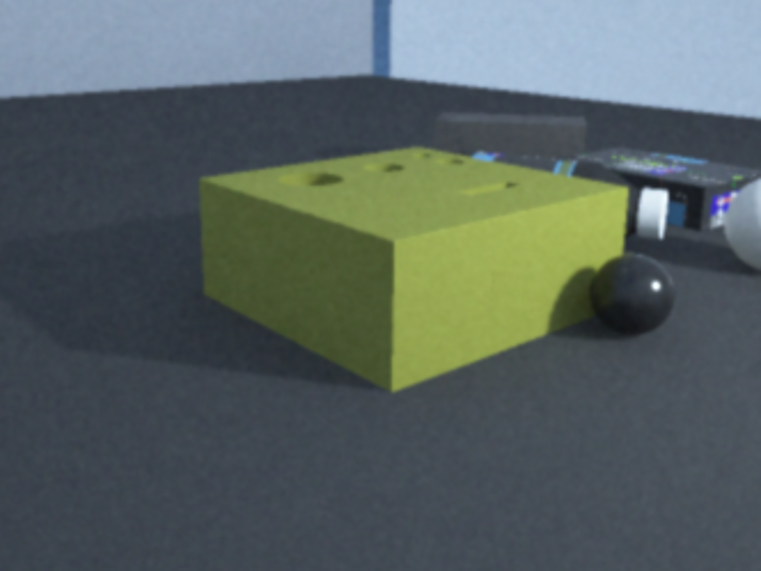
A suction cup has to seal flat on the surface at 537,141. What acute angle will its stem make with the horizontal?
0°

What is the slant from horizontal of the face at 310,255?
90°

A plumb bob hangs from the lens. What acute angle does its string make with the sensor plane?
19°

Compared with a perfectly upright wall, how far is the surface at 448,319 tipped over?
0°

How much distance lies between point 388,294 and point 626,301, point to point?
12 centimeters

